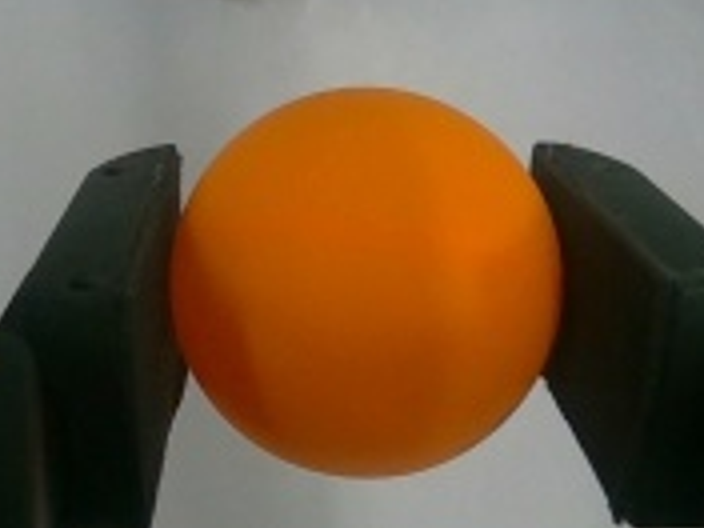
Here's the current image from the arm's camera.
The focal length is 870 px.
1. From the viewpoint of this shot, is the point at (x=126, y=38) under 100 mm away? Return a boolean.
false
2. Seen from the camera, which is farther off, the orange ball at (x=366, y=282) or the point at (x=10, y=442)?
the orange ball at (x=366, y=282)
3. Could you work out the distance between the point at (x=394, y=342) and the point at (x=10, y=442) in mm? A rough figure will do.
40 mm
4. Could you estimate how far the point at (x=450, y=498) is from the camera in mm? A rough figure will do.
233 mm
